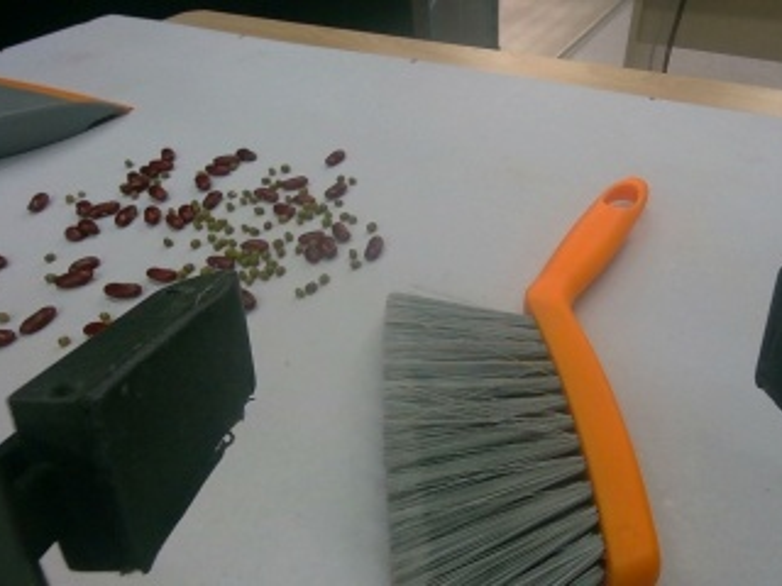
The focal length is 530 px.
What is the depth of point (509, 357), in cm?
19.6
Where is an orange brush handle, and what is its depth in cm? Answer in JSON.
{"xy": [587, 250], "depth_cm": 23.9}
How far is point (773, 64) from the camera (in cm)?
131.4
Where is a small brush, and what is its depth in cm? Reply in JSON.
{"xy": [519, 506], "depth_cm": 16.0}
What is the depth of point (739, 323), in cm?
22.4
